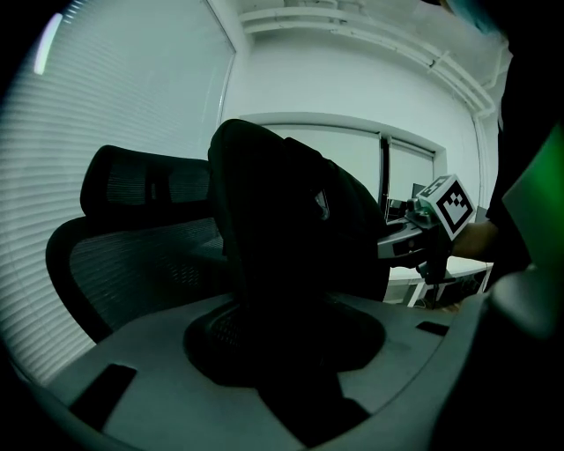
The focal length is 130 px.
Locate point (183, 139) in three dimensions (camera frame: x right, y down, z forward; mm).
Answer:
(-536, -462, 549)

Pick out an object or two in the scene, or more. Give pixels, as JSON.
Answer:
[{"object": "black mesh office chair", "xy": [122, 237]}, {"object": "black bag", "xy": [283, 220]}]

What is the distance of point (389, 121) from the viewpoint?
880mm

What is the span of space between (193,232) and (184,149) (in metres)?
0.57

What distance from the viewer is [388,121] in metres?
0.88

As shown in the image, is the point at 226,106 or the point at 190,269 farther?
the point at 226,106

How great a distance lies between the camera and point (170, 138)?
467 mm

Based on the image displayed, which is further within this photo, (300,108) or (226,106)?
(300,108)

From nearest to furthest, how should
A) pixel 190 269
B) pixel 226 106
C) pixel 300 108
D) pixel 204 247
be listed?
pixel 190 269 → pixel 204 247 → pixel 226 106 → pixel 300 108

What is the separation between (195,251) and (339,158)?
1364 mm

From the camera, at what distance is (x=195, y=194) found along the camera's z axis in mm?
332

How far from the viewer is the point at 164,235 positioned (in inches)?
10.35

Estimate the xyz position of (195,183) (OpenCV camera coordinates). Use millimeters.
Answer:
(-250, -117, 332)

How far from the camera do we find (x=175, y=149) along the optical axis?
0.52 metres

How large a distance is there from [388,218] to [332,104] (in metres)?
1.29

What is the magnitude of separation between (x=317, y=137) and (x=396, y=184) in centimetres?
99.0

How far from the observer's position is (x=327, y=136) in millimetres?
1138

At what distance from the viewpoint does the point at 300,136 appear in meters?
1.17
